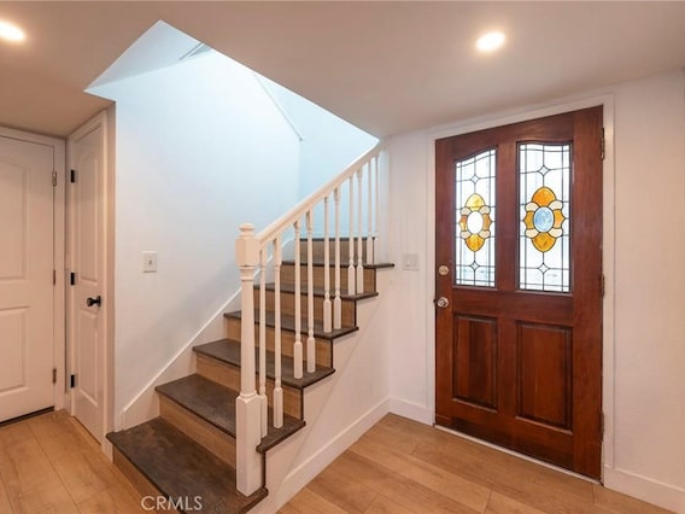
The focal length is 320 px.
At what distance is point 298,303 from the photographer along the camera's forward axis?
177cm

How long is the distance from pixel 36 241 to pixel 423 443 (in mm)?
3022

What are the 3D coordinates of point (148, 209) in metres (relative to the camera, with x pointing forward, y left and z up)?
(1.97, 1.21, 0.30)

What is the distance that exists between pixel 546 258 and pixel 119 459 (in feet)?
8.71

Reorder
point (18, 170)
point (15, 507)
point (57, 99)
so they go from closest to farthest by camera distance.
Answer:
point (15, 507)
point (57, 99)
point (18, 170)

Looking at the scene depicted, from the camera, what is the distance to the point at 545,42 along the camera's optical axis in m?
1.34

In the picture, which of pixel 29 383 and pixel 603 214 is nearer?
pixel 603 214

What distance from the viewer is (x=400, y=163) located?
7.92ft

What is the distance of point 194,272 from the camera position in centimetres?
225

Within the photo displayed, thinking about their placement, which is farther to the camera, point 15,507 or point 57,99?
point 57,99

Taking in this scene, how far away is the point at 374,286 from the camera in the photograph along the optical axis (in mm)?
2332

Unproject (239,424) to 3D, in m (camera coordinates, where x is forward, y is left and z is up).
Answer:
(1.44, 0.47, -0.75)

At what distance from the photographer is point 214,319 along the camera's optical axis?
7.86 feet

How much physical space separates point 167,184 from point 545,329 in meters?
2.48

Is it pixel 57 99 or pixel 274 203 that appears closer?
pixel 57 99

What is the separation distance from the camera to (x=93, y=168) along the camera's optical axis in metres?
2.03

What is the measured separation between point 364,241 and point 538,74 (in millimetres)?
1535

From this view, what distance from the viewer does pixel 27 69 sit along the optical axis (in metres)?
1.45

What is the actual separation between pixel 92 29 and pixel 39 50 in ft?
1.10

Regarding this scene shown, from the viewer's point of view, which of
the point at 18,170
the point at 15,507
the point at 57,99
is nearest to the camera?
the point at 15,507

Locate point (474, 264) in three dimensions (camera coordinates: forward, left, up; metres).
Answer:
(2.13, -0.85, -0.05)

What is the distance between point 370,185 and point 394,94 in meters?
0.71

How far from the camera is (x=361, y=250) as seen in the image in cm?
228
